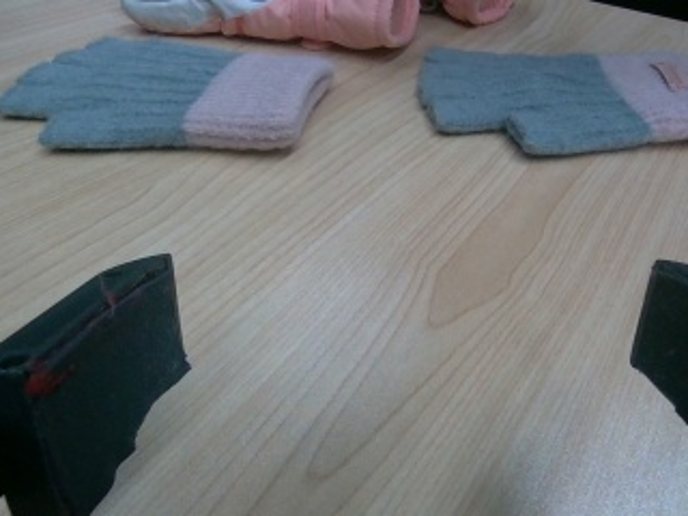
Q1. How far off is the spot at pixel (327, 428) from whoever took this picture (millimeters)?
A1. 125 millimeters

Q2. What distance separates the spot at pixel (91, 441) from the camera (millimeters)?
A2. 66 millimeters

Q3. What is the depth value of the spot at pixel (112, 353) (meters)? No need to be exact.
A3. 0.07 meters

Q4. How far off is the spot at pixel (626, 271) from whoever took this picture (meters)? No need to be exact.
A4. 0.17 meters

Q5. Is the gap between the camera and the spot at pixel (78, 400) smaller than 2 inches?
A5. no

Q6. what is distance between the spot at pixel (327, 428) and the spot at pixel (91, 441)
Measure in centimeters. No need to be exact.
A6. 7 centimeters

